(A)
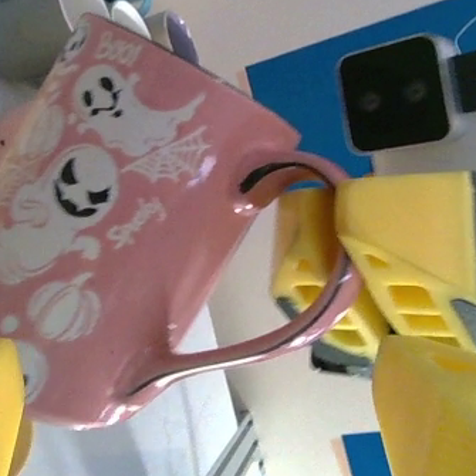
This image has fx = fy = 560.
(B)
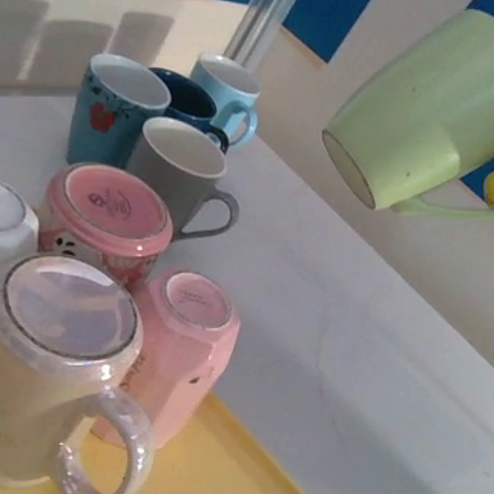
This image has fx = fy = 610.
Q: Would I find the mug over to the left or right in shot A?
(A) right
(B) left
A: B
